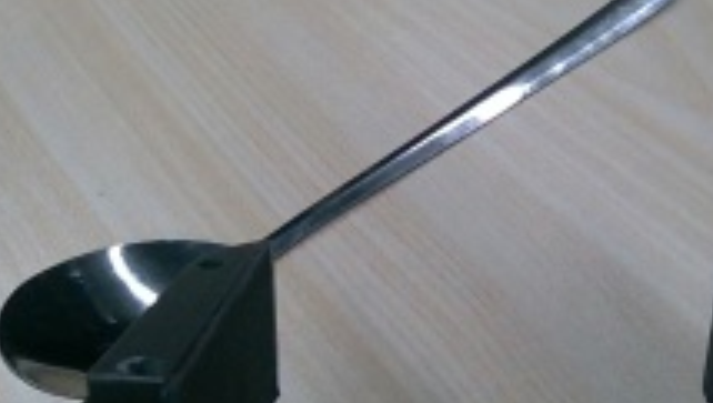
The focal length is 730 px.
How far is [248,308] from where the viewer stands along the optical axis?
0.289 feet

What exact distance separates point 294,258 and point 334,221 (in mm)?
13

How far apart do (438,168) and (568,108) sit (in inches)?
1.46

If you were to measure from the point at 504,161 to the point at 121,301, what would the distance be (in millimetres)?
91

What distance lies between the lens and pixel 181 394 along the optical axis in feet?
0.22

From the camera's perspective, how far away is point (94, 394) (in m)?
0.07

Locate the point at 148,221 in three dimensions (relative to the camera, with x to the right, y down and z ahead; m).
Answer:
(-0.048, 0.005, 0.174)

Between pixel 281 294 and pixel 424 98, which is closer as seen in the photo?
pixel 281 294

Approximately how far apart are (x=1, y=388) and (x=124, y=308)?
0.04 m

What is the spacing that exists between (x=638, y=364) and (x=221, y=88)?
0.398ft

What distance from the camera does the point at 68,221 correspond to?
0.576ft

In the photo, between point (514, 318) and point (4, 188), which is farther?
point (4, 188)

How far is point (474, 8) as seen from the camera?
0.20 metres

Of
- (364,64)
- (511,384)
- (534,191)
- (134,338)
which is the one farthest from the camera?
(364,64)

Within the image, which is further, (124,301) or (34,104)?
(34,104)

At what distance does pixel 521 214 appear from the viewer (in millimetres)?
165

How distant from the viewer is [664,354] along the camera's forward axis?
0.478ft

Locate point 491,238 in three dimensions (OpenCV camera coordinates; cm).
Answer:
(3.1, 0.8, 16.3)

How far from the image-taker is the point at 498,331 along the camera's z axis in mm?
152

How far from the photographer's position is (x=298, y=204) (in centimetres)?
17.2

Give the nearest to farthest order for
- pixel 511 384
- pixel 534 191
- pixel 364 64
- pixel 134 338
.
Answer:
1. pixel 134 338
2. pixel 511 384
3. pixel 534 191
4. pixel 364 64

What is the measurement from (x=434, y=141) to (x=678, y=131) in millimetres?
60

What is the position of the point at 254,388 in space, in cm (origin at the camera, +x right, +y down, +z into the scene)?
(-1.2, 2.3, 9.1)
